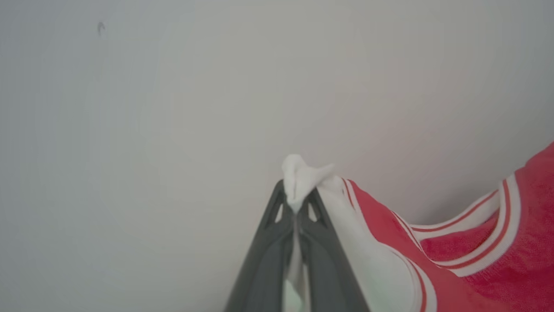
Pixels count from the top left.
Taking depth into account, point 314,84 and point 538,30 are 23 cm apart.
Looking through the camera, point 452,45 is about 24 cm away.
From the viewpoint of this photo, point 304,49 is 25 cm away.
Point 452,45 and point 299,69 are 15 cm apart.
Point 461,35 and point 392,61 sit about 8 cm from each other.
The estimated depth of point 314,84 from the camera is 25 cm.
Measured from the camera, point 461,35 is 24 cm away.
